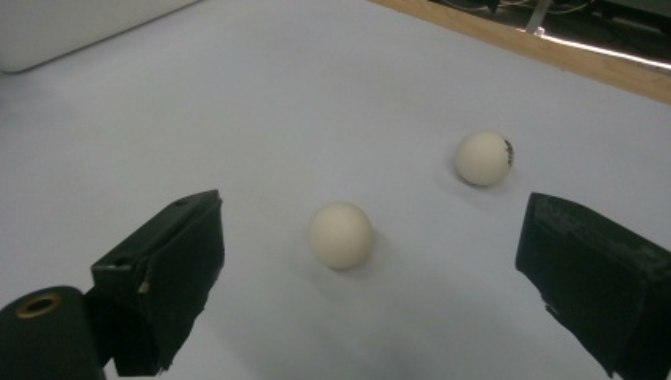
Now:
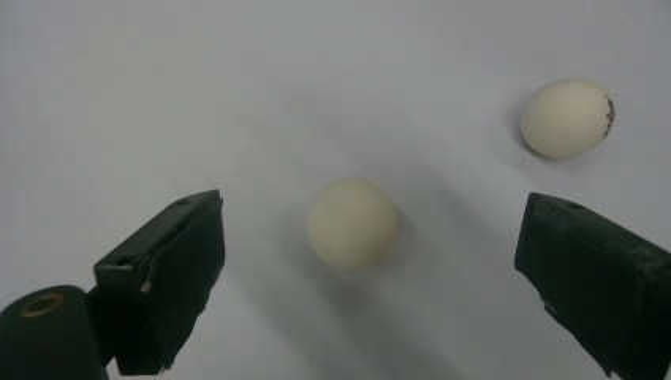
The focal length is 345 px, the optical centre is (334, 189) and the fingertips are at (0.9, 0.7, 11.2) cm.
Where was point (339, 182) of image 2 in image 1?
[329, 203]
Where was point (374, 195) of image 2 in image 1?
[357, 212]
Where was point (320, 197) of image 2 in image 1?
[316, 213]
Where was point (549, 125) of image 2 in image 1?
[472, 161]
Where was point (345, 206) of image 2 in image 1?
[335, 216]
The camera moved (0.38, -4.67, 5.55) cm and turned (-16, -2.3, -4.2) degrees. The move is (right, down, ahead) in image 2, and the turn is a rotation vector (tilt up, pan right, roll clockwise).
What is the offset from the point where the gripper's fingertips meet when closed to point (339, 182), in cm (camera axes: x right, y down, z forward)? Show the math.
In image 1: (329, 203)
Lens distortion: small
Corrected for the turn = (329, 203) rotated by (16, 2.3, 4.2) degrees = (346, 105)
Shift in y = 105 - 182 = -77 px
Pixels from centre = 105 - 189 = -84 px
Depth = (focal length * move down - pixels from centre * move ahead) / shift = (345 * (-4.67) - (-84) * 5.55) / (-77) = (-1611.15 - (-466.2)) / (-77) = -1144.95 / (-77) = 14.9 cm
Right of the camera = (x - centre x) * depth / focal length = (339 - 334) * 14.9 / 345 = 0.2 cm
Down from the camera = (y - centre y) * depth / focal length = (182 - 189) * 14.9 / 345 = -0.3 cm
Offset = (right, down, depth) - fingertips = (0.2, -0.3, 14.9) - (0.9, 0.7, 11.2) = (-0.7, -1.0, 3.7) cm
Between the fingers? no
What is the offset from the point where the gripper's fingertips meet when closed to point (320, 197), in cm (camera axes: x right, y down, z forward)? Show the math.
In image 1: (316, 213)
Lens distortion: small
Corrected for the turn = (316, 213) rotated by (16, 2.3, 4.2) degrees = (332, 115)
Shift in y = 115 - 197 = -82 px
Pixels from centre = 115 - 189 = -74 px
Depth = (focal length * move down - pixels from centre * move ahead) / shift = (345 * (-4.67) - (-74) * 5.55) / (-82) = (-1611.15 - (-410.7)) / (-82) = -1200.45 / (-82) = 14.6 cm
Right of the camera = (x - centre x) * depth / focal length = (320 - 334) * 14.6 / 345 = -0.6 cm
Down from the camera = (y - centre y) * depth / focal length = (197 - 189) * 14.6 / 345 = 0.3 cm
Offset = (right, down, depth) - fingertips = (-0.6, 0.3, 14.6) - (0.9, 0.7, 11.2) = (-1.5, -0.4, 3.4) cm
Between the fingers? no
